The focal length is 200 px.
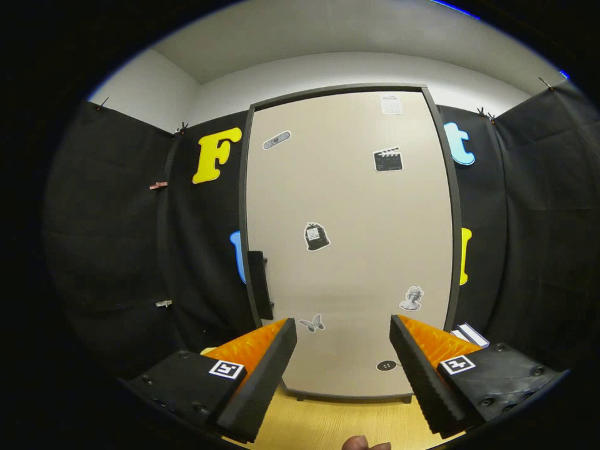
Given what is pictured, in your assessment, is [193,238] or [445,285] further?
[193,238]

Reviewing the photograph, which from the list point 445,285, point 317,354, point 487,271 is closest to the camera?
point 445,285

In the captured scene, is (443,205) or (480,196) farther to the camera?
(480,196)

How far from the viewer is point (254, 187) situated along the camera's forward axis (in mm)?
360

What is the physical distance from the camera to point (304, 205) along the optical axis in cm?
32.9

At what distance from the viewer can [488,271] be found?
0.638m

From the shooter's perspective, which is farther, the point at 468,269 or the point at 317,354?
the point at 468,269

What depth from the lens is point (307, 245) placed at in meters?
0.326

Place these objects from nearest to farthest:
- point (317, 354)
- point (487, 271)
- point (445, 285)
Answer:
point (445, 285) < point (317, 354) < point (487, 271)

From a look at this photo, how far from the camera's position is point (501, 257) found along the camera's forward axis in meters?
0.616

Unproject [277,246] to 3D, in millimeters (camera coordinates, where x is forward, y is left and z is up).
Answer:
(343, 38, -41)

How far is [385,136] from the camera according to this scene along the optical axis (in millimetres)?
287

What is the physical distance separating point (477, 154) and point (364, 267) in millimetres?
937

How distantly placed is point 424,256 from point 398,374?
0.301 meters

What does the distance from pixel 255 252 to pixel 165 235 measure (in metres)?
0.808

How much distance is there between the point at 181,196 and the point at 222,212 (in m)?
0.286

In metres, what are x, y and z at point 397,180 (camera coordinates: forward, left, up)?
(0.282, -0.147, 0.081)

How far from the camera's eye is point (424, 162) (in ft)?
0.876

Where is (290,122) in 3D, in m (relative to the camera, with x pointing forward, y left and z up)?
(0.342, 0.027, 0.221)

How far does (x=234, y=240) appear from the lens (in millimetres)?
841

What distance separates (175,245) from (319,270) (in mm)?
872

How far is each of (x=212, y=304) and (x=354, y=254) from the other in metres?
0.841

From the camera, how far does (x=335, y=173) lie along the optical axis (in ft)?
1.027
